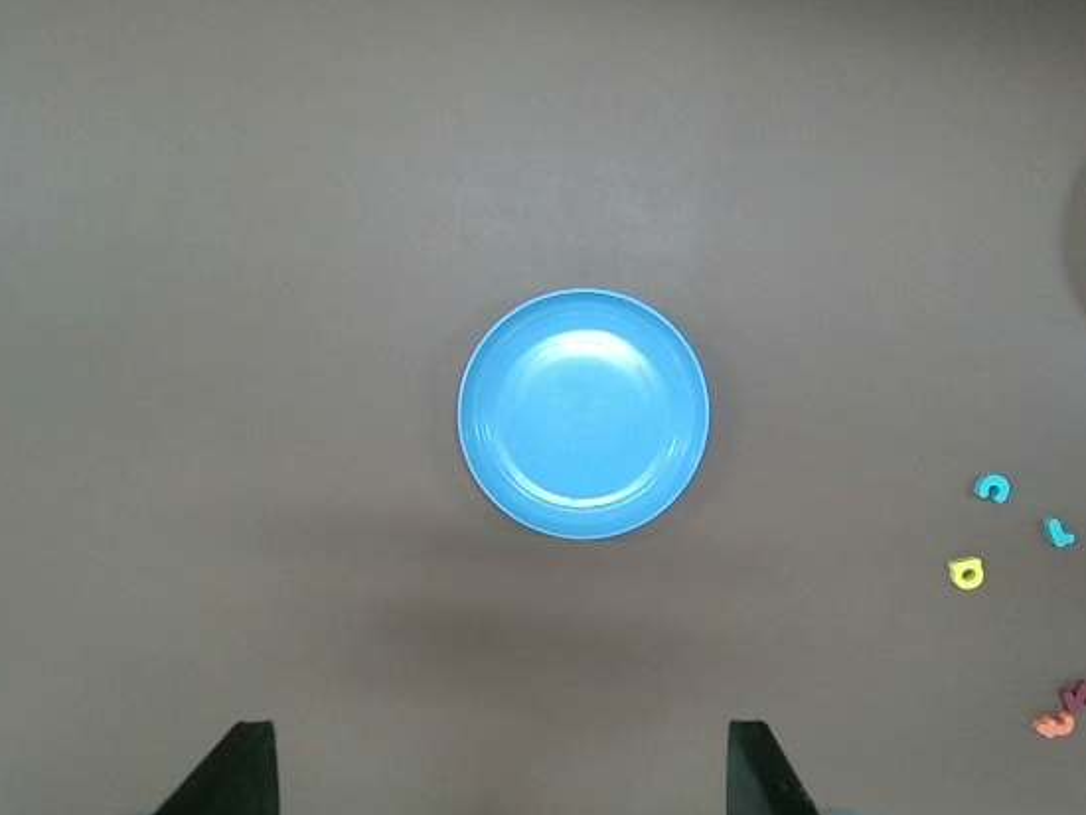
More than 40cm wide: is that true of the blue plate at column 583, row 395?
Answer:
No
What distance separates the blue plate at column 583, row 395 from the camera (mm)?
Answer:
It's about 614mm away.
